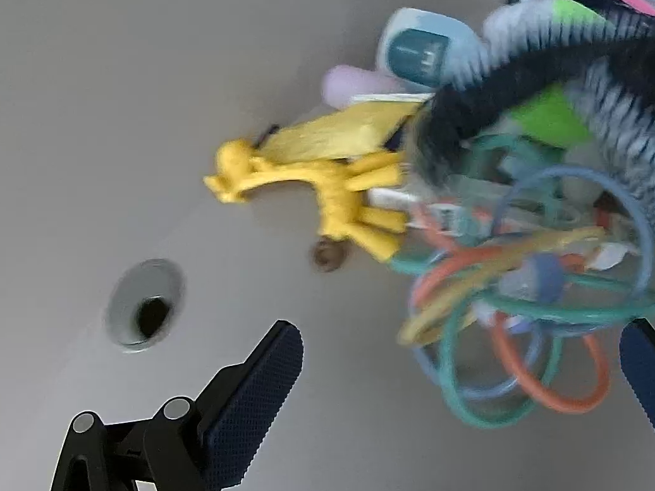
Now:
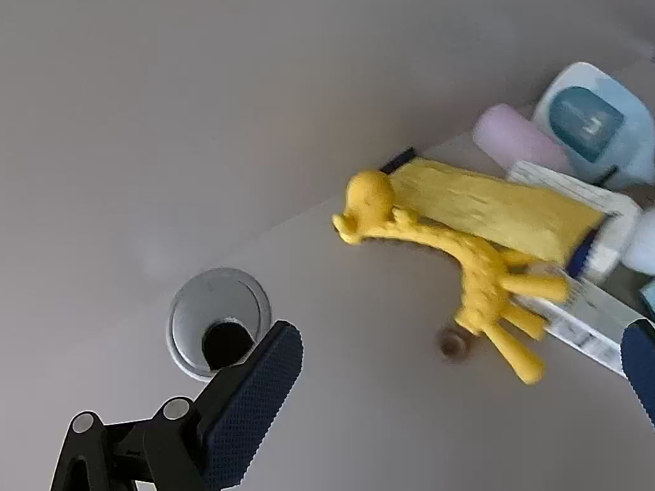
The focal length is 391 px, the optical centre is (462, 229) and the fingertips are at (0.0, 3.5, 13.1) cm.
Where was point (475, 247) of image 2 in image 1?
[320, 165]
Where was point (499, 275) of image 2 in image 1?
[343, 180]
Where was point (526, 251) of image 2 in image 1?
[360, 152]
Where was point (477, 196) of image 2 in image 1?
[318, 130]
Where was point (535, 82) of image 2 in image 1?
[371, 40]
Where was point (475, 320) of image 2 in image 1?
[333, 223]
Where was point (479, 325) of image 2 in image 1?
[338, 227]
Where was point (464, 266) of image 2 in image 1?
[315, 184]
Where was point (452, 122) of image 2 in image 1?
[305, 96]
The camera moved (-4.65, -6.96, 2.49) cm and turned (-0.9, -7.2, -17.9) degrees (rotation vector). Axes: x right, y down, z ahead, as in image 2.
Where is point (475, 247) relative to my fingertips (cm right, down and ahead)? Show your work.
Same point in image 1: (320, 165)
Lens distortion: small
Corrected for the turn = (320, 165) rotated by (0.9, 7.2, 17.9) degrees = (399, 129)
Disparity in y = 129 − 247 = -118 px
Pixels from centre = 129 − 229 = -100 px
Depth = (focal length × move down − pixels from centre × move ahead) / disparity = (391 × (-6.96) − (-100) × 2.49) / (-118) = (-2721.36 − (-249)) / (-118) = -2472.36 / (-118) = 21.0 cm
Right of the camera = (x − centre x) × depth / focal length = (475 − 462) × 21.0 / 391 = 0.7 cm
Down from the camera = (y − centre y) × depth / focal length = (247 − 229) × 21.0 / 391 = 1.0 cm
From the fingertips = (right, down, depth) − fingertips = (0.7, 1.0, 21.0) − (0.0, 3.5, 13.1) = (0.7, -2.5, 7.9) cm
If I closed now, would that point be between the fingertips? no
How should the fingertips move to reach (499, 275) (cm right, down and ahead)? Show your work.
Same point in image 1: (343, 180)
Lens distortion: small
Corrected for the turn = (343, 180) rotated by (0.9, 7.2, 17.9) degrees = (415, 149)
Disparity in y = 149 − 275 = -126 px
Pixels from centre = 149 − 229 = -80 px
Depth = (focal length × move down − pixels from centre × move ahead) / disparity = (391 × (-6.96) − (-80) × 2.49) / (-126) = (-2721.36 − (-199.2)) / (-126) = -2522.16 / (-126) = 20.0 cm
Right of the camera = (x − centre x) × depth / focal length = (499 − 462) × 20.0 / 391 = 1.9 cm
Down from the camera = (y − centre y) × depth / focal length = (275 − 229) × 20.0 / 391 = 2.4 cm
From the fingertips = (right, down, depth) − fingertips = (1.9, 2.4, 20.0) − (0.0, 3.5, 13.1) = (1.9, -1.1, 6.9) cm
If I closed now, would that point be between the fingertips? no
